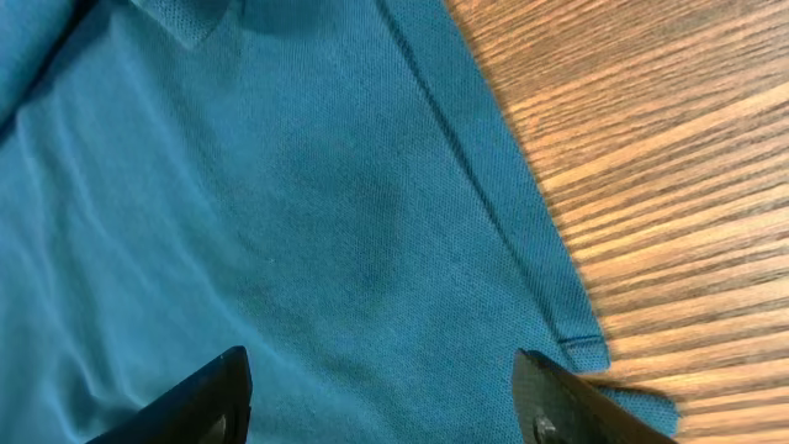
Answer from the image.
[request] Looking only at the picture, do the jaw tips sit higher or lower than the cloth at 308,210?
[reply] Lower
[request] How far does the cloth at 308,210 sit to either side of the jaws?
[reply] Left 34mm
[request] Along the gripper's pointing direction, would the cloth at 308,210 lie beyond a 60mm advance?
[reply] Yes
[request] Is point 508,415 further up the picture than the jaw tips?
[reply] No
